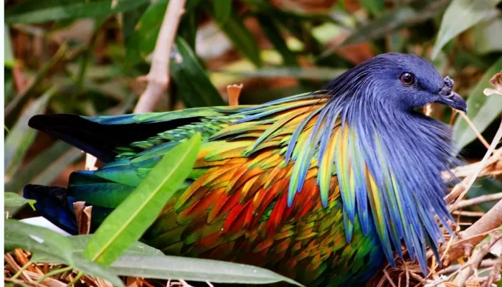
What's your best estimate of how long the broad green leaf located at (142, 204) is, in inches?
It's 4.7 in long.
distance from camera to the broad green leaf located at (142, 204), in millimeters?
The broad green leaf located at (142, 204) sits about 800 mm away.
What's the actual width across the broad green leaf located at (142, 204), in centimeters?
Approximately 2.5 cm.
